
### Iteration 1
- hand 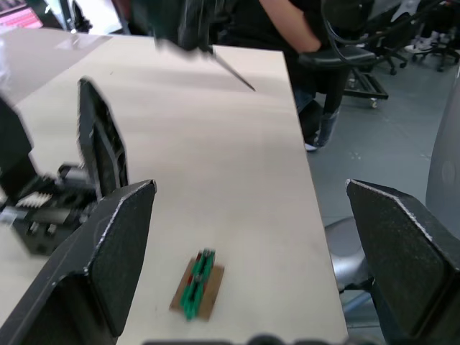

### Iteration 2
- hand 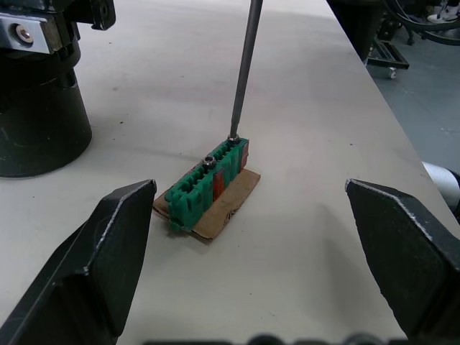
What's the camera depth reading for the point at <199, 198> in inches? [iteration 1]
Approx. 10.9 inches

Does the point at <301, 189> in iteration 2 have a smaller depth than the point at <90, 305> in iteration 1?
No

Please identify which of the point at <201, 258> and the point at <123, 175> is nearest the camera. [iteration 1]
The point at <123, 175>

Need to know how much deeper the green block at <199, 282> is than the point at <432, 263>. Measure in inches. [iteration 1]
Approx. 5.2 inches

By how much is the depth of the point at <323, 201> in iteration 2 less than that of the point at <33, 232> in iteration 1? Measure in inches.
1.7 inches

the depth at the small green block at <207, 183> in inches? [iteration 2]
Approx. 4.0 inches

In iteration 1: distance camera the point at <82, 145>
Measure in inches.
Approx. 5.3 inches

